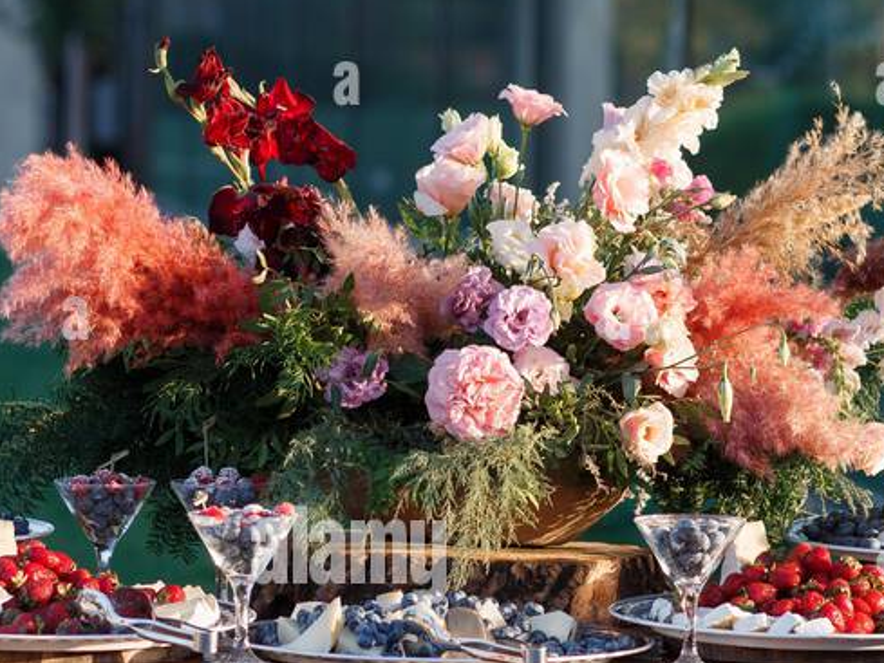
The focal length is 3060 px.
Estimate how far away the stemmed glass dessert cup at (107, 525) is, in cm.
363.3
